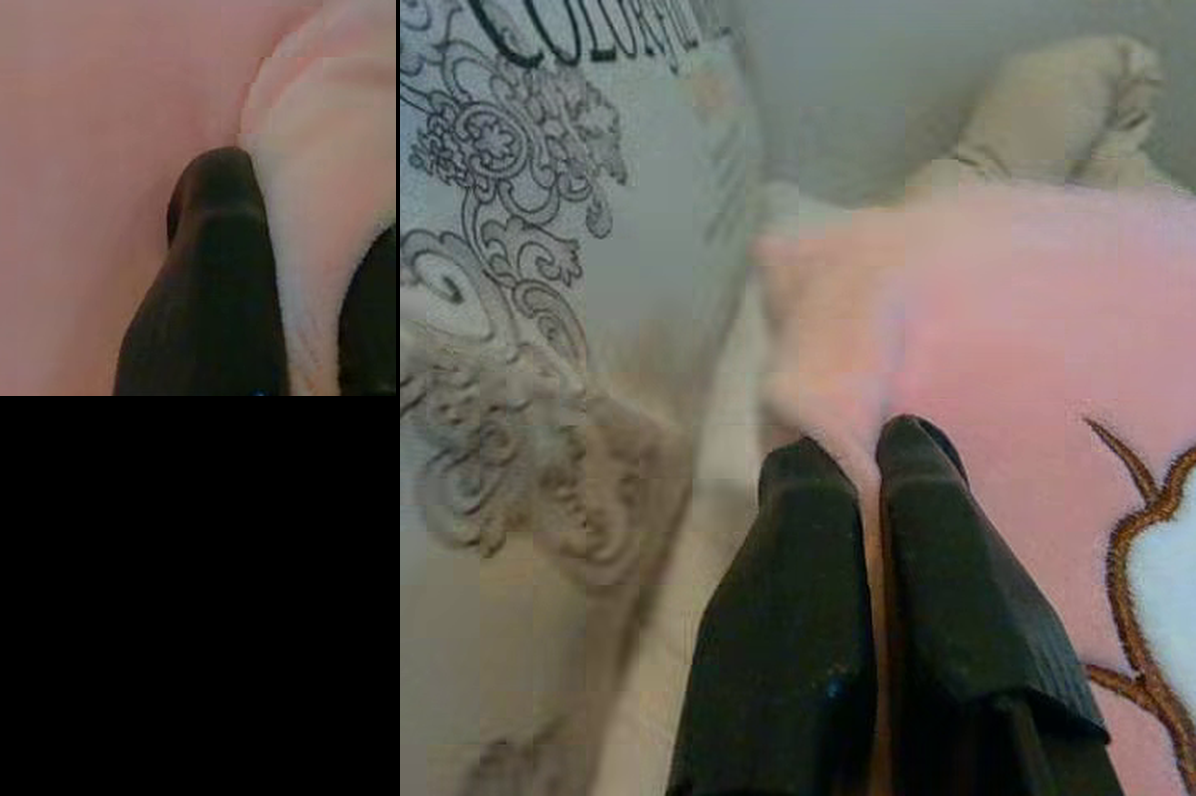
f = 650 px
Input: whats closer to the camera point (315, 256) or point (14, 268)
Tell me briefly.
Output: Going with point (315, 256).
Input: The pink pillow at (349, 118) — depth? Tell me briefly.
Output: Somewhere near 91 millimetres.
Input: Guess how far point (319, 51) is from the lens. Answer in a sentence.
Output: The depth is 103 millimetres.
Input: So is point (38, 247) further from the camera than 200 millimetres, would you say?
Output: no
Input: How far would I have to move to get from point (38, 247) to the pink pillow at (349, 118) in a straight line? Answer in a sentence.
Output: I'd say 49 millimetres.
